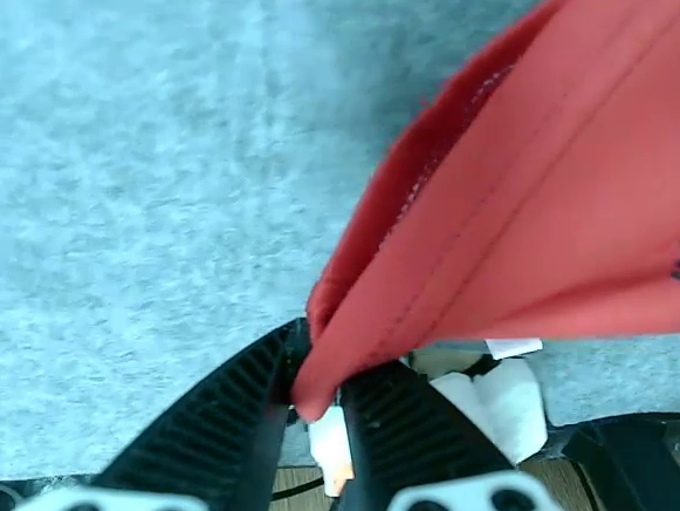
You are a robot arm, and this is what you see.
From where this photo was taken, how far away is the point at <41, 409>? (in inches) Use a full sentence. The point at <41, 409> is at a depth of 8.4 inches.
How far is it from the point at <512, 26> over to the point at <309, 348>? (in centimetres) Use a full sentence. Between the point at <512, 26> and the point at <309, 348>, the distance is 9.6 centimetres.
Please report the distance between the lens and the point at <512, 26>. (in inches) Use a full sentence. From the lens, the point at <512, 26> is about 5.4 inches away.
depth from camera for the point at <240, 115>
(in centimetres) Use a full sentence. Along the camera's viewing axis, the point at <240, 115> is 14.8 centimetres out.
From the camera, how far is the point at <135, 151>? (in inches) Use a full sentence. The point at <135, 151> has a depth from the camera of 5.9 inches.
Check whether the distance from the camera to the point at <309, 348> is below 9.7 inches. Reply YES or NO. YES
